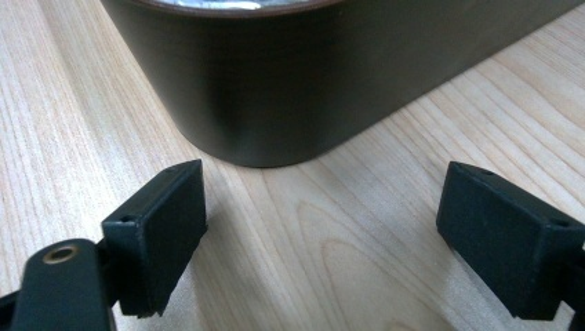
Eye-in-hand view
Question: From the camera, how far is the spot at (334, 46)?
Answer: Somewhere near 66 mm.

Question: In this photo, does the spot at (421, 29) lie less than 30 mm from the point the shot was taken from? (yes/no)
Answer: no

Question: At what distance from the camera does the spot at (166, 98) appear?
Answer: The camera is 93 mm from the spot at (166, 98).

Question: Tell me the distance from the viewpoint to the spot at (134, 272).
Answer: The camera is 61 mm from the spot at (134, 272).

